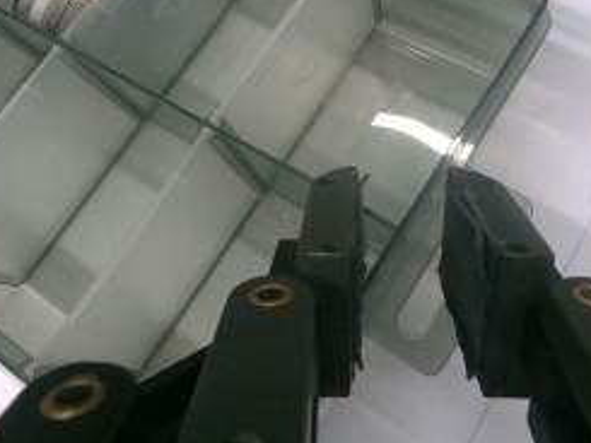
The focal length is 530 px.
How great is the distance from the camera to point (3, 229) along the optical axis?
14.9cm

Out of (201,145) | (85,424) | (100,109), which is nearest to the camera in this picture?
(85,424)

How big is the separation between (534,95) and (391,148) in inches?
1.74

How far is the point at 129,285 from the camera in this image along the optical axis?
0.402 ft

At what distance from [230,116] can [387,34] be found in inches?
2.64

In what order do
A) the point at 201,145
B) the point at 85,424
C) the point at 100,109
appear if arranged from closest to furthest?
the point at 85,424, the point at 201,145, the point at 100,109

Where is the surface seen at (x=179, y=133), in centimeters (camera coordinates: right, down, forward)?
(-3.3, -2.6, 15.8)

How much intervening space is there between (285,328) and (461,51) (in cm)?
11.9

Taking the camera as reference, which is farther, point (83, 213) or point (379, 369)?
point (83, 213)

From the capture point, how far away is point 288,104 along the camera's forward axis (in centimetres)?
14.1

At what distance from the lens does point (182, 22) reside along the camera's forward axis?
0.530 feet

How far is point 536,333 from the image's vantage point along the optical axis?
0.070 m

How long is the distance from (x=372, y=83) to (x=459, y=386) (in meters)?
0.089

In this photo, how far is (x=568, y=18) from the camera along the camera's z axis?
0.147 m

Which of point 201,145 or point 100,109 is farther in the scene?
point 100,109

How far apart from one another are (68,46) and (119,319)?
6.6cm

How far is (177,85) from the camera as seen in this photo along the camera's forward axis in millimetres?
173

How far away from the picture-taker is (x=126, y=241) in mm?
115

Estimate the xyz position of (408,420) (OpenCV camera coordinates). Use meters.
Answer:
(0.028, 0.049, 0.129)

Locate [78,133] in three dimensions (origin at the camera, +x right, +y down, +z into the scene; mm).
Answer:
(-59, -24, 152)

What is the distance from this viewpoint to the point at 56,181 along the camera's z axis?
0.510 feet

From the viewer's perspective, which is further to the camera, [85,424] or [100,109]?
[100,109]

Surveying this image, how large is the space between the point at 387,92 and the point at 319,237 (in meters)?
0.090
